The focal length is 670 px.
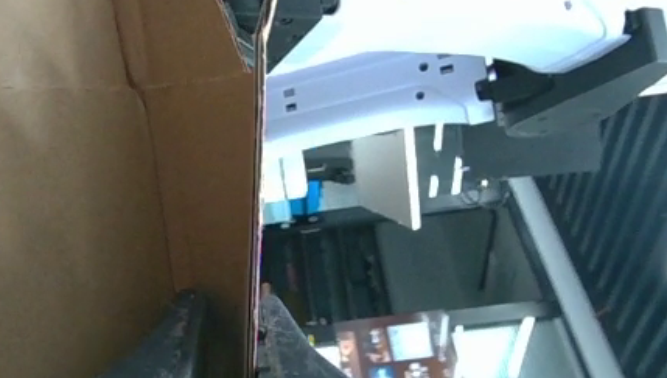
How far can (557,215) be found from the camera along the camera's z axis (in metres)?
4.52

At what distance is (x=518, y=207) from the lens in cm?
463.9

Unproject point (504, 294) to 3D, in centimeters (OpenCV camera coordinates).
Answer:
(112.0, 71.2, 466.8)

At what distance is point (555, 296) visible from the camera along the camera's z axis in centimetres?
432.4

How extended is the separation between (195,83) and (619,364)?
436.3 centimetres

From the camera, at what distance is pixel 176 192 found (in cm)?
14.5

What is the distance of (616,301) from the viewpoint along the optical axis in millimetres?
4028

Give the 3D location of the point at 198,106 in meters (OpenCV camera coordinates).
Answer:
(-0.028, -0.017, 0.138)

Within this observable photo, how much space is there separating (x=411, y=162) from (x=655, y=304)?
3.05 m

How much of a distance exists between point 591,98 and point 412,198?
79.5cm

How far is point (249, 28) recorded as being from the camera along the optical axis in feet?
0.87

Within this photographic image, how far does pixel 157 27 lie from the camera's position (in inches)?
5.64

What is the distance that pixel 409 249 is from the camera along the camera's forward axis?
196.56 inches

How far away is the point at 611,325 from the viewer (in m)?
4.09

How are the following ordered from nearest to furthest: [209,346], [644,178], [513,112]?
[209,346]
[513,112]
[644,178]

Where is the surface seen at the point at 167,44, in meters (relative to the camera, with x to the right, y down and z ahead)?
(-0.036, -0.031, 0.142)

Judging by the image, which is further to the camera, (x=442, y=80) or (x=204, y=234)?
(x=442, y=80)

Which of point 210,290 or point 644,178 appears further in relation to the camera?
point 644,178

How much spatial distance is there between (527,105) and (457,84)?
0.04 meters

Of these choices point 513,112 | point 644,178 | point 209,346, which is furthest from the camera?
point 644,178

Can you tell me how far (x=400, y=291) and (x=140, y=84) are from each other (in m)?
4.81

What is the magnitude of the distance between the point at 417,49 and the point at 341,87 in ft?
0.43
